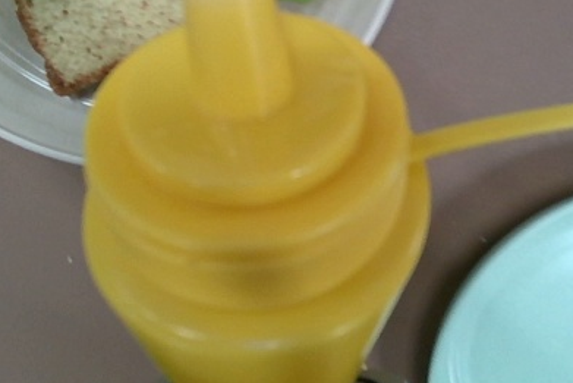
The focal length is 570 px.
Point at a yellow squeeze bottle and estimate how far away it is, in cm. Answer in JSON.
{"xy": [260, 201], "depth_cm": 7.1}
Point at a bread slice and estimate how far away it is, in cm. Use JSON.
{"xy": [97, 11], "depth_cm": 20.3}
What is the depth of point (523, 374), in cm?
29.5
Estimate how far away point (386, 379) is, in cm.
12.6
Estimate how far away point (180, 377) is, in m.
0.09
